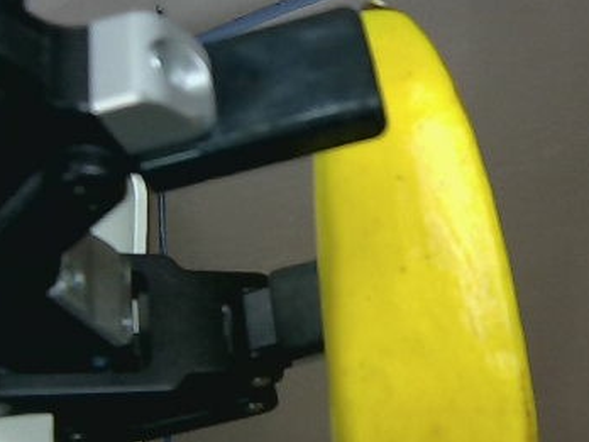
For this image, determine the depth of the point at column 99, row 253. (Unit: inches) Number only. 7.6
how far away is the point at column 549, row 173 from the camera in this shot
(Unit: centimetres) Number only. 36.4
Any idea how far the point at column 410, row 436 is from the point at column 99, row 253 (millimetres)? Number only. 99
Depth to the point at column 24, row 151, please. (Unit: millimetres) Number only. 127
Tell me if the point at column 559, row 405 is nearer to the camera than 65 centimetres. Yes
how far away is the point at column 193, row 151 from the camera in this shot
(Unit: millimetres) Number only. 127
